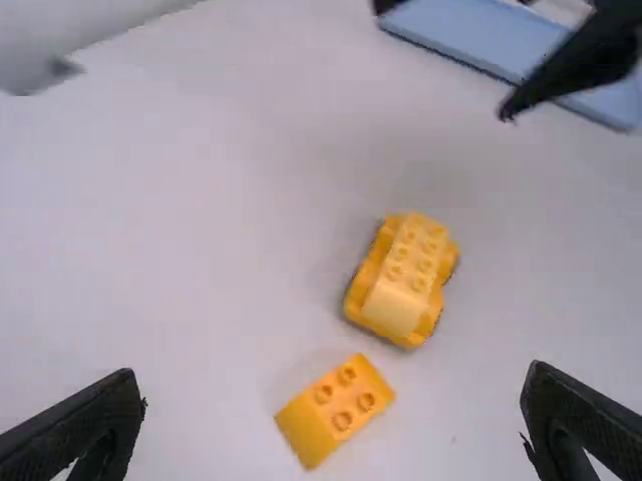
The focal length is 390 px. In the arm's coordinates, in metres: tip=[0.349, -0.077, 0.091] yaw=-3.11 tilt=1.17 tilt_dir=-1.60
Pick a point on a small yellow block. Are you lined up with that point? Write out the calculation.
Small yellow block: pixel (335, 409)
Going straight down, the gripper lands: below the picture
Offset right in the picture ≈ 0.017 m
Offset up in the picture ≈ 0.029 m
Picture right, in the arm's axes = (cos(yaw), sin(yaw)) = (cos(-3.11), sin(-3.11)) = (-1.000, -0.032)
Picture up, in the arm's axes = (-sin(yaw), cos(yaw)) = (0.032, -1.000)
Move = offset right × picture right + offset up × picture up = 0.017 × (-1.000, -0.032) + 0.029 × (0.032, -1.000) = (-0.016, -0.030) m
Goal = tip + move = (0.349, -0.077) + (-0.016, -0.030) = (0.333, -0.107) m
Length of the move = √((-0.016)² + (-0.030)²) = 0.034 m
Lined up (within 0.02 m)? 0.034 ≥ 0.02, so no
